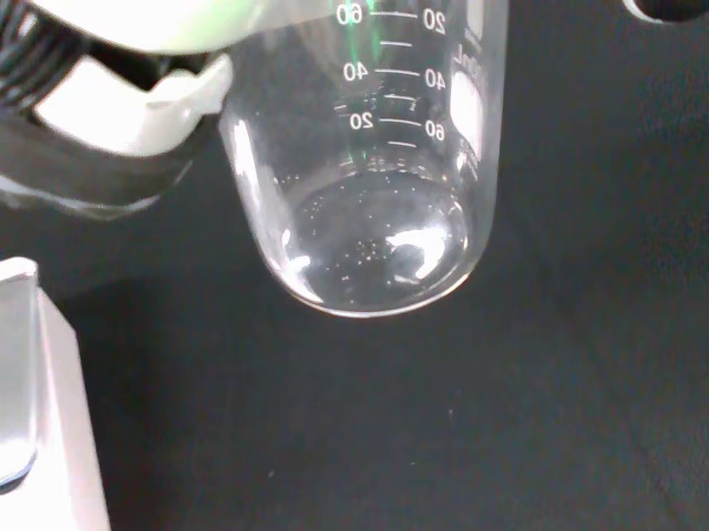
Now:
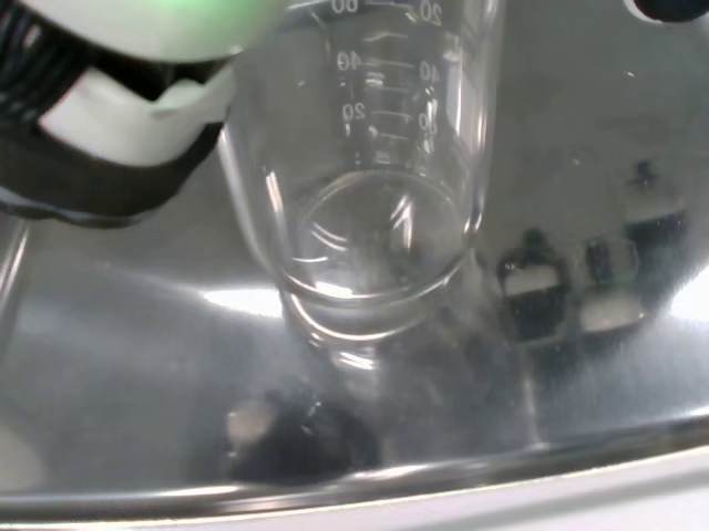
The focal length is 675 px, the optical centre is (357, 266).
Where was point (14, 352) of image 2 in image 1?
out of view
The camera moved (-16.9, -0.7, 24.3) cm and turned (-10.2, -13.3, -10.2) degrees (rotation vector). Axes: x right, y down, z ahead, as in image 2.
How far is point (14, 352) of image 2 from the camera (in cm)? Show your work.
Match in image 1: out of view, so can't triangulate
Depth by eye ≈ 15.5 cm
